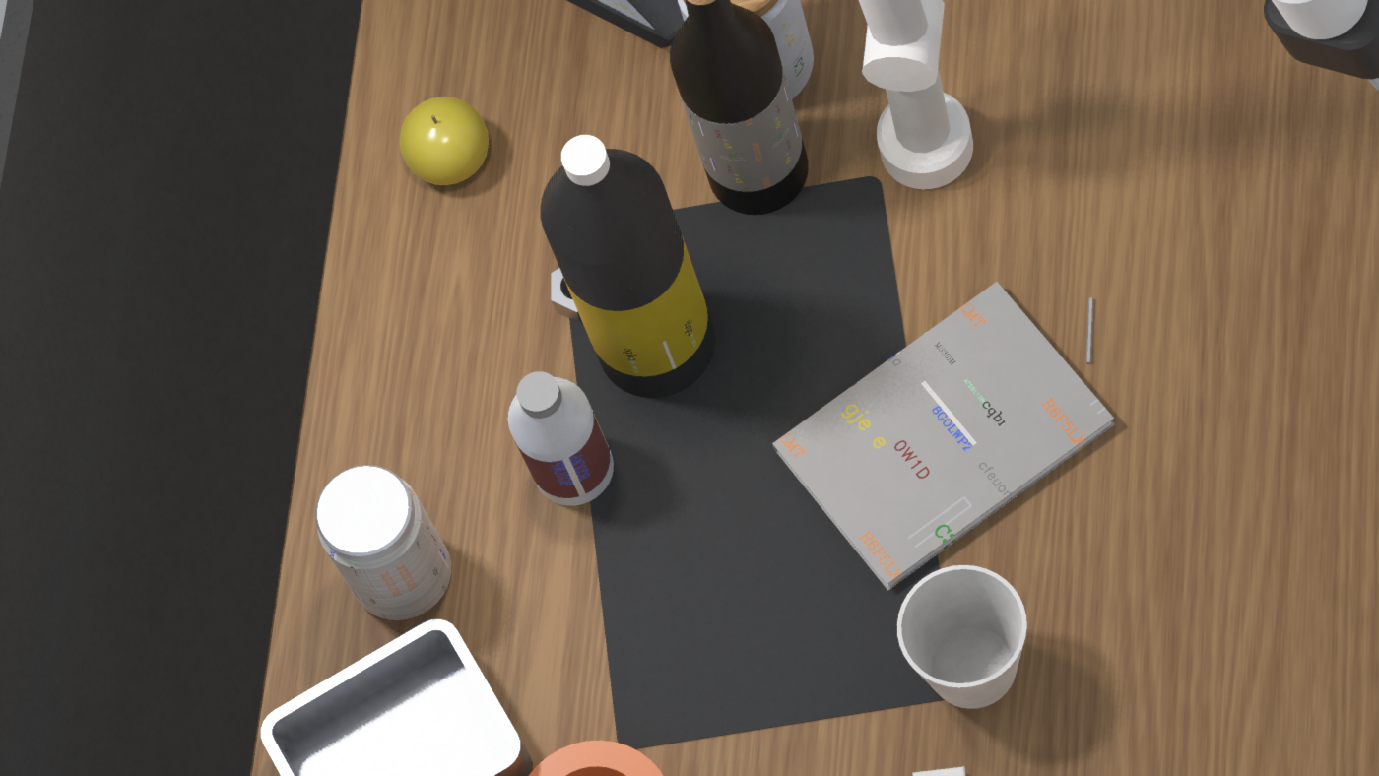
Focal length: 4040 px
Question: How far is the bottle @ (559, 439) from the cup @ (963, 634)?
Answer: Roughly 1 ft

Question: How far away from the viewer does the jar @ (382, 542) sit?
Answer: Roughly 9 ft

Question: between the point at (243, 183) and the cup @ (963, 634) which is further from camera
Answer: The point at (243, 183)

Question: Say the depth of the book @ (943, 434).
Answer: Roughly 9 ft

